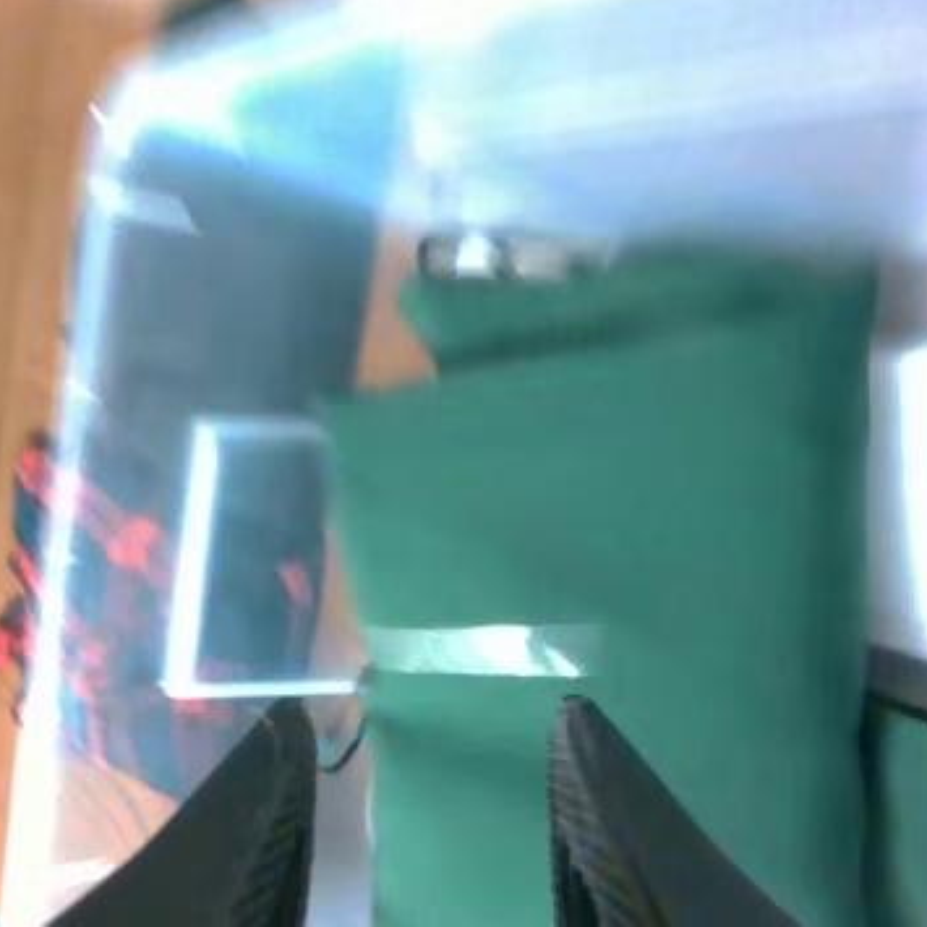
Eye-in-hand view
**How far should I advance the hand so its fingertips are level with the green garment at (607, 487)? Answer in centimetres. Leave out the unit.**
11.3

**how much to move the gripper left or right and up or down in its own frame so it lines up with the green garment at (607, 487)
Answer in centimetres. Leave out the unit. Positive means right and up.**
4.2, -2.2

